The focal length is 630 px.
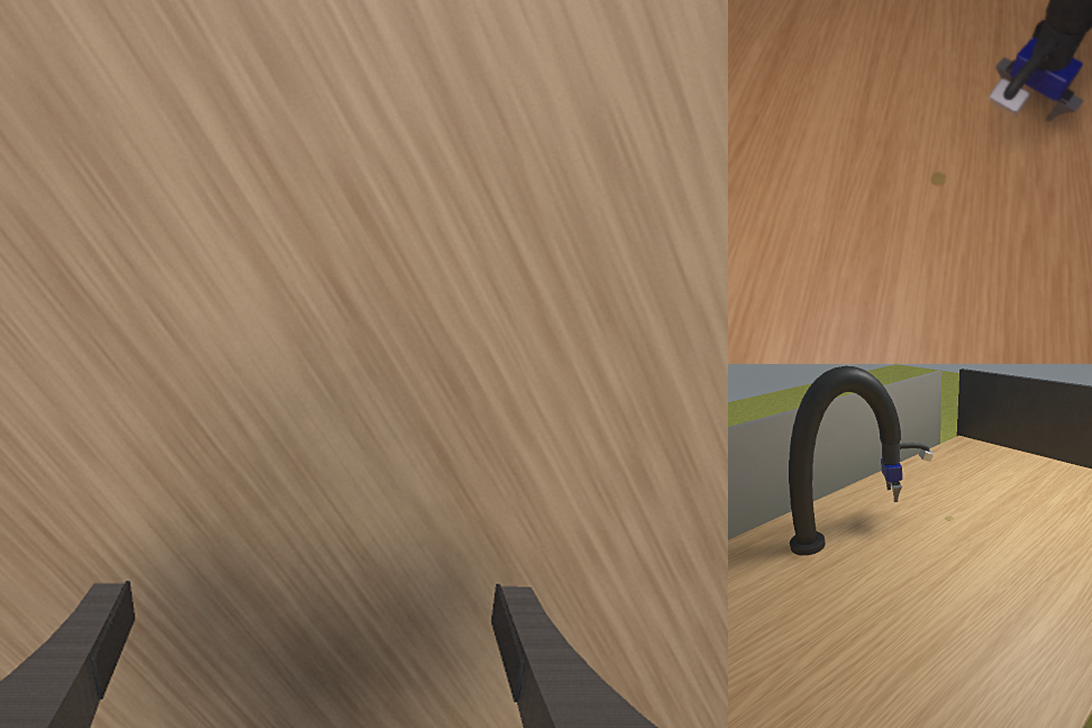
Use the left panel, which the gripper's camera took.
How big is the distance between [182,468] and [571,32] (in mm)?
163

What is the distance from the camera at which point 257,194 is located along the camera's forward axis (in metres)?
0.17

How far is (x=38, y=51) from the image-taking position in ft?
0.49

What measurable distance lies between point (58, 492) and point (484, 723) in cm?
18.4

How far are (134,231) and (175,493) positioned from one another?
8.5 cm

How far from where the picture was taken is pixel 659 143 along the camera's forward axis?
0.537 ft

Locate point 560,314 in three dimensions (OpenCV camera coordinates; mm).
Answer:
(56, -14, 182)

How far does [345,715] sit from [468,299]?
0.571 ft

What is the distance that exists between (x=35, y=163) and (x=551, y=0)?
13.4cm

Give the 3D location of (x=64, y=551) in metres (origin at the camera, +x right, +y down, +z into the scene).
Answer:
(-0.102, 0.064, 0.212)

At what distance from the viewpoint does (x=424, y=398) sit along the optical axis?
0.19m

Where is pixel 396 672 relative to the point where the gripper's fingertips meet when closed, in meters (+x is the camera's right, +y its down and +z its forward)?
(0.022, 0.070, 0.115)

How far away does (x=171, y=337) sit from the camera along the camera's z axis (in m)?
0.18

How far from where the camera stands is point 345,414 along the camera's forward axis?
193 mm

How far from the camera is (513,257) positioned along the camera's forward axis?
0.573 ft

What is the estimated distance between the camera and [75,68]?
6.01 inches

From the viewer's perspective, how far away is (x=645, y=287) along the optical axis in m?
0.18

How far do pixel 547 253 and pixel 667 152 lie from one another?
38mm

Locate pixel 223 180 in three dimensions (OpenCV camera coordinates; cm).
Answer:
(-3.7, -4.8, 16.4)
